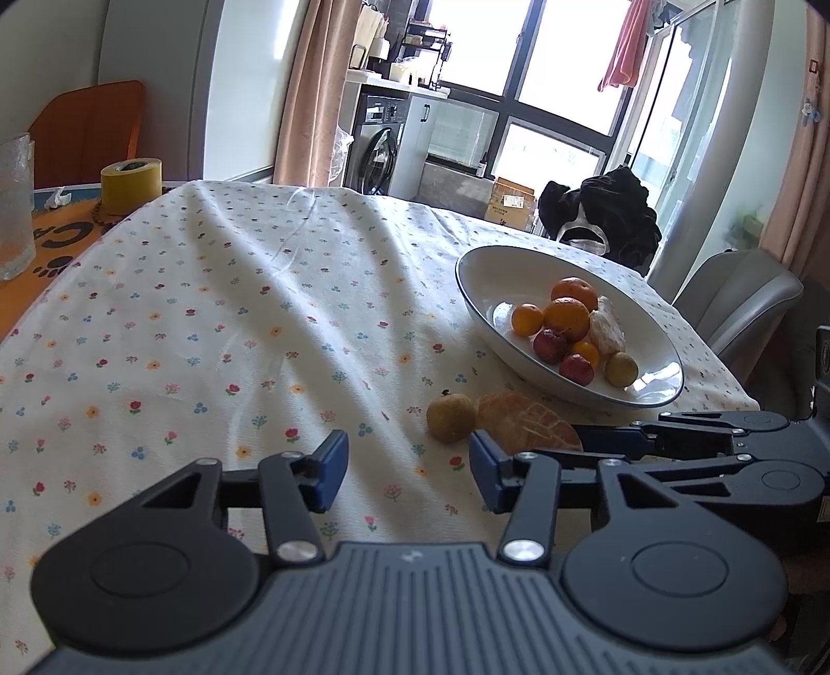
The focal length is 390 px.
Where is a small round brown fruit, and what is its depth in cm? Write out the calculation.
Pixel: (451, 416)
Edges: (427, 423), (475, 413)
Size in the image = √((475 − 427)² + (423 − 413)²) = 49 px
Actual size ≈ 2.6 cm
Distance from the camera = focal length × actual size ÷ size in the image = 390 × 2.6 ÷ 49 = 20.7 cm
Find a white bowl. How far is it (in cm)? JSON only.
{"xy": [497, 277], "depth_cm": 32.9}
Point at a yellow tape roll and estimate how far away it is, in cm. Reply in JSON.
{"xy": [130, 184], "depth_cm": 32.0}
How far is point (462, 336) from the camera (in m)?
0.280
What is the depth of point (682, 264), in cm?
110.2
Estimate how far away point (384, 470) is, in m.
0.177
